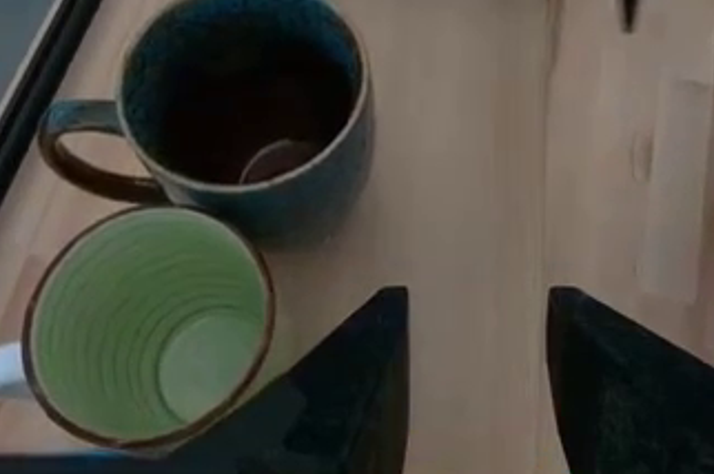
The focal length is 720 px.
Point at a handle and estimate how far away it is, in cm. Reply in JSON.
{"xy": [3, 368], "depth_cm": 25.8}
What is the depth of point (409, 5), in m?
0.437
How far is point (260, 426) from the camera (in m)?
0.064
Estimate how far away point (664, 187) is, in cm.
54.7
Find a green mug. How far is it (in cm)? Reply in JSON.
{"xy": [136, 357], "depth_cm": 28.3}
